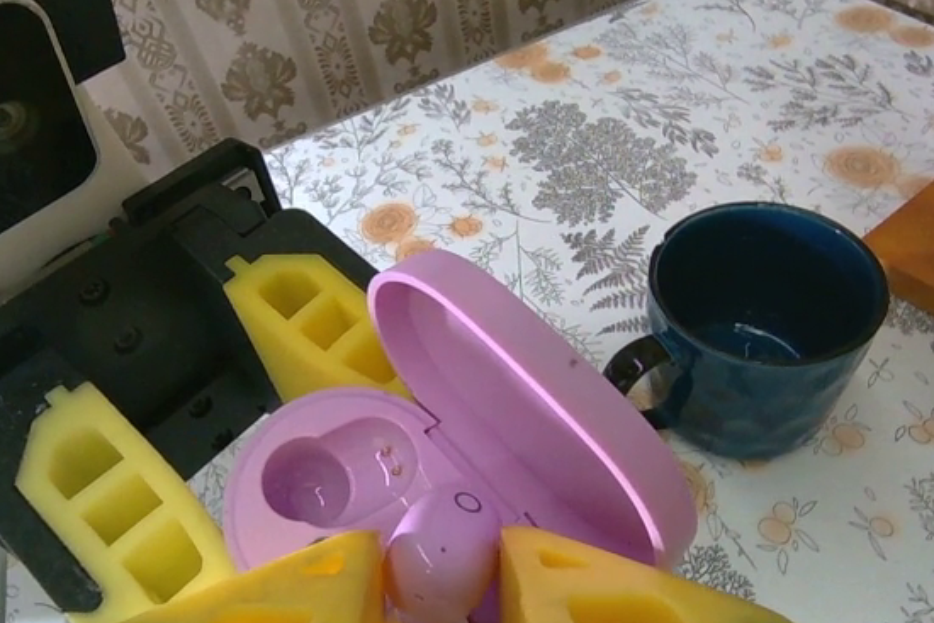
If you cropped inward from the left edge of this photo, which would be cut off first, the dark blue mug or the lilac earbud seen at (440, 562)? the lilac earbud
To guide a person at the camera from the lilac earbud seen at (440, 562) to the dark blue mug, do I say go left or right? right
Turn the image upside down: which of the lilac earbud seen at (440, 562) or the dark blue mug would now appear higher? the lilac earbud
